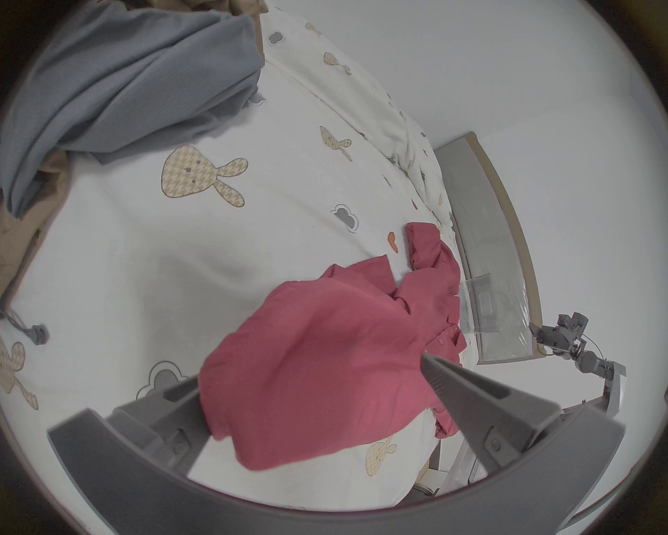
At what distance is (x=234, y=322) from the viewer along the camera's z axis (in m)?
0.125

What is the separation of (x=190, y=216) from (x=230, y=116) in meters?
0.121

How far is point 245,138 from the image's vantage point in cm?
16.6

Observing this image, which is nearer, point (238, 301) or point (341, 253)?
point (238, 301)

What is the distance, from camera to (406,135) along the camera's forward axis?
1.440ft

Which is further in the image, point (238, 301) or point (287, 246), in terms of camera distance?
point (287, 246)

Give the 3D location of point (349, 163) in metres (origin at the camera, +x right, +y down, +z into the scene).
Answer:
(0.029, -0.196, 0.309)

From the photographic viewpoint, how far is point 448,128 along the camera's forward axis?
89.7cm

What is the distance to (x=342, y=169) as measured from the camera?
0.928 ft

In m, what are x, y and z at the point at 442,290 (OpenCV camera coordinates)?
(0.203, 0.042, 0.304)

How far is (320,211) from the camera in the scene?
219 millimetres

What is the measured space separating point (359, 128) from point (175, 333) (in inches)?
20.68

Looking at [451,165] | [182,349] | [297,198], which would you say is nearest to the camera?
[182,349]

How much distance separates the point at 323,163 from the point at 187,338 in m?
0.272

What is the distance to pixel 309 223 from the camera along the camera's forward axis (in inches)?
7.96

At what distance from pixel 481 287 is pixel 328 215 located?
693 millimetres

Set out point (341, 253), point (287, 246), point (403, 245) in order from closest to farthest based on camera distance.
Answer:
1. point (287, 246)
2. point (341, 253)
3. point (403, 245)

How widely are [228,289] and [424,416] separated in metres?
0.424

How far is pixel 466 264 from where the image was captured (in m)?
0.943

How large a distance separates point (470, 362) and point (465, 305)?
0.335 meters

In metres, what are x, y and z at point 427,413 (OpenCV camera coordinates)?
(0.199, 0.310, 0.292)

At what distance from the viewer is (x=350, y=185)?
0.942 feet

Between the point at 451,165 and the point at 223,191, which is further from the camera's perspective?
the point at 451,165
